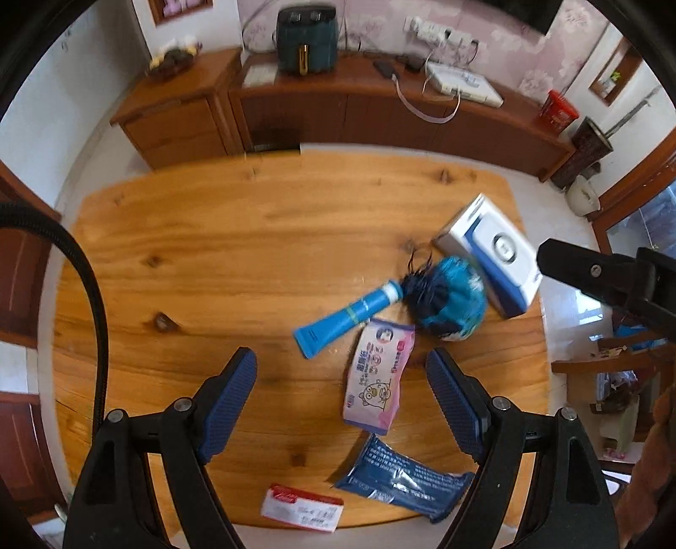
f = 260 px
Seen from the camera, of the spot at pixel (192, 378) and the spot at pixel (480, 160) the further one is the spot at pixel (480, 160).
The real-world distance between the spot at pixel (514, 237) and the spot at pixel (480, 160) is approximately 45.6 inches.
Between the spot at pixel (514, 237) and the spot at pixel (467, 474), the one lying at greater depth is the spot at pixel (514, 237).
